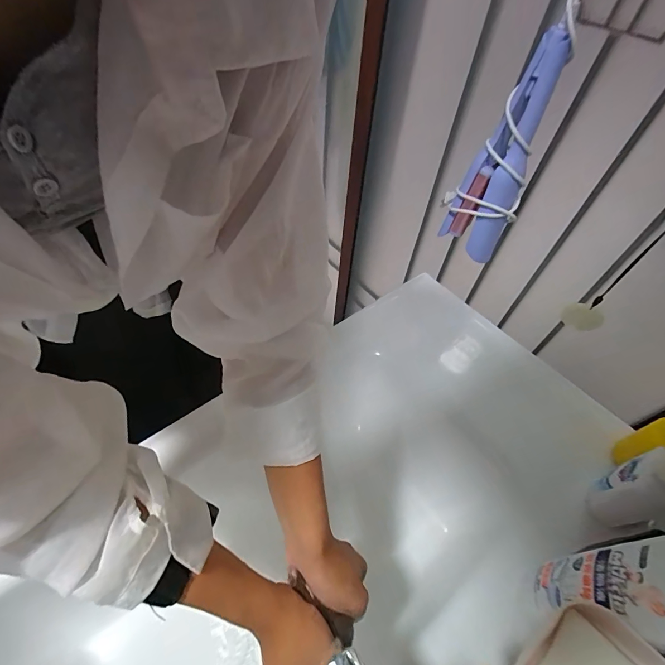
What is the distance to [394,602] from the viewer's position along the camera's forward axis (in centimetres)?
48.2

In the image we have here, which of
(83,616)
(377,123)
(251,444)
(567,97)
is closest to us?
(251,444)

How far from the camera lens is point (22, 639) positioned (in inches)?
15.55

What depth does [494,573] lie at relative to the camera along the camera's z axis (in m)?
0.467

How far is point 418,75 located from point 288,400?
56.2cm

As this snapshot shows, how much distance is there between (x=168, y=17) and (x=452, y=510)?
606 mm

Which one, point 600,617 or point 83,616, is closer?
point 600,617

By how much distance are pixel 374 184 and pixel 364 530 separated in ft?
2.142

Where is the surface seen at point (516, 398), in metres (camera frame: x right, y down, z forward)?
(0.288, 0.103, 0.549)

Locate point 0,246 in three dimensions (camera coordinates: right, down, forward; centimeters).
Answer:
(-18.6, -4.8, 19.6)

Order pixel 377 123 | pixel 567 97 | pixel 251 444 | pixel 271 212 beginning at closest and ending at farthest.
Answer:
1. pixel 271 212
2. pixel 251 444
3. pixel 567 97
4. pixel 377 123

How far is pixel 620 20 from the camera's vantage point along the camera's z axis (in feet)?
1.161

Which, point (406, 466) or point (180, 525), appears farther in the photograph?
point (406, 466)

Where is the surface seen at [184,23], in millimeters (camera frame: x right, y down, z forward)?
(-63, -132, 150)

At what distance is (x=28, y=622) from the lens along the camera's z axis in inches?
16.04

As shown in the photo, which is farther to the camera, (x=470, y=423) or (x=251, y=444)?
(x=470, y=423)

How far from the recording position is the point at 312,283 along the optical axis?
317 millimetres

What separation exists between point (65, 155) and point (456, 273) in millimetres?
604

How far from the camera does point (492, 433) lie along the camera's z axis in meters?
0.530

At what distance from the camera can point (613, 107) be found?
1.299 feet

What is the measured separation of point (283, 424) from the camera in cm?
32.0

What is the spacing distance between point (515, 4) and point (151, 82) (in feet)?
1.556

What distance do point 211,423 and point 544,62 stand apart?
1.988 ft
